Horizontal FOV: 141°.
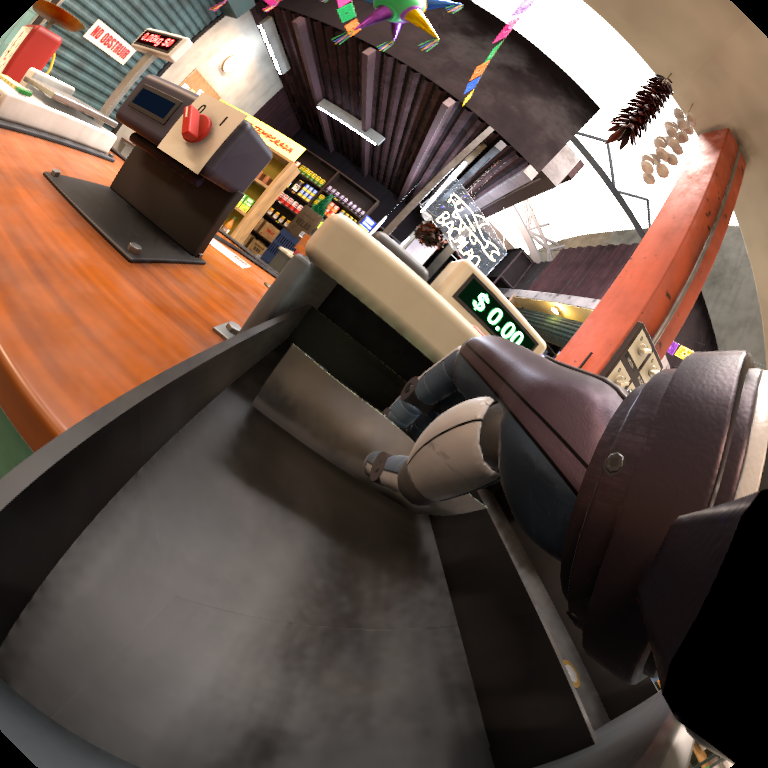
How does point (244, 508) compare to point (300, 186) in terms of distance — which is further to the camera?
point (300, 186)

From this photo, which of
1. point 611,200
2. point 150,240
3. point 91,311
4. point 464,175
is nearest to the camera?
point 91,311

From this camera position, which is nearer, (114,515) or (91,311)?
(114,515)

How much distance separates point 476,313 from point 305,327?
280mm

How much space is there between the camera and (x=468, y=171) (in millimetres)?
2974

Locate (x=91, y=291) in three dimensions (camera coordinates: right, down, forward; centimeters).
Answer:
(-19.9, -6.3, 13.9)

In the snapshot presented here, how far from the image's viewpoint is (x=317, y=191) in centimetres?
471.5

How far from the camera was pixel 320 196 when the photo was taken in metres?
4.732

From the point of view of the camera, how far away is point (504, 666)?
0.090m

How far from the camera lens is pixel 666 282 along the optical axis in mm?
602

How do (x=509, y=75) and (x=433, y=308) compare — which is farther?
(x=509, y=75)

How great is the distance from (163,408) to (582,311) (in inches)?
194.78

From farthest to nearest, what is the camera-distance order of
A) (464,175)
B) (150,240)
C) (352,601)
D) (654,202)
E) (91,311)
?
1. (654,202)
2. (464,175)
3. (150,240)
4. (91,311)
5. (352,601)

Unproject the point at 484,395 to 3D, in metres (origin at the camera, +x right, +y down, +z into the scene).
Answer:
(0.029, 0.003, 0.086)

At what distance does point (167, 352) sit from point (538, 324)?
5.576 metres

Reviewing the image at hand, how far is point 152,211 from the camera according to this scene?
0.292 metres

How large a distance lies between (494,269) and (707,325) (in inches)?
215.27

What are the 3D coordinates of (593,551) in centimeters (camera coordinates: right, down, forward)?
(3.1, 2.5, 3.4)

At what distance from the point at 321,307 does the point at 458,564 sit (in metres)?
0.472

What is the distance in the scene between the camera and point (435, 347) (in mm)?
216

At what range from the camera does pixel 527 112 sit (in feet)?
6.765

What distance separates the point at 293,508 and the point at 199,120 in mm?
359

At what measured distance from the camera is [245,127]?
8.47 inches
